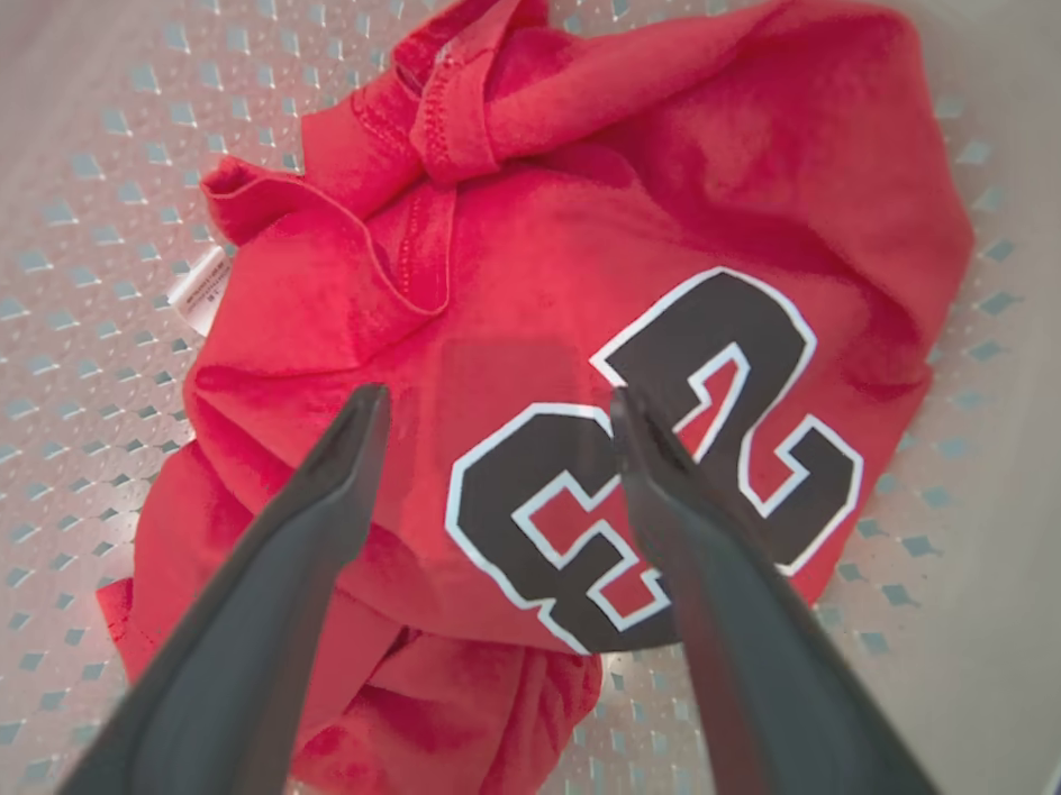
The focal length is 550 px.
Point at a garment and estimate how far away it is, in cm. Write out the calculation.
Position in the image: (642, 207)
Endpoints: (223, 304), (881, 468)
Apparent size = √((881 − 223)² + (468 − 304)²) = 678 px
Actual size ≈ 18.5 cm
Depth = focal length × actual size / apparent size = 550 × 18.5 / 678 = 15.0 cm
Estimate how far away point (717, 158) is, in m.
0.14
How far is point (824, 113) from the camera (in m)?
0.13
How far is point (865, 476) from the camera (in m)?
0.14
